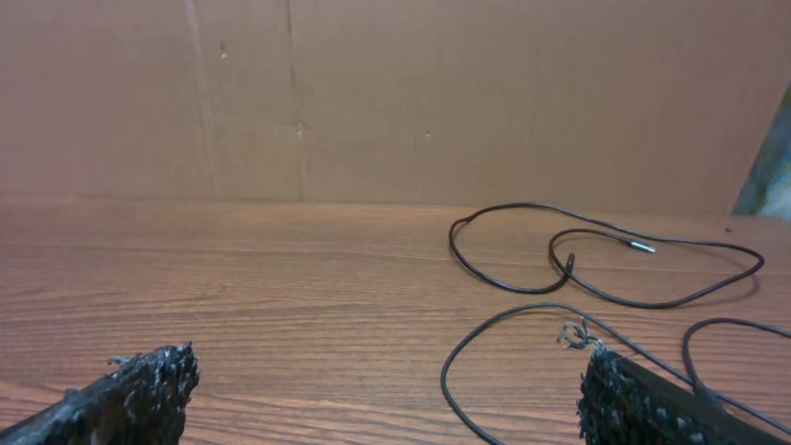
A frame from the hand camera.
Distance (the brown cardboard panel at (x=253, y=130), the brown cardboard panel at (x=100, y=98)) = 23.4 centimeters
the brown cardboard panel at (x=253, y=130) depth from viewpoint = 60.0 centimeters
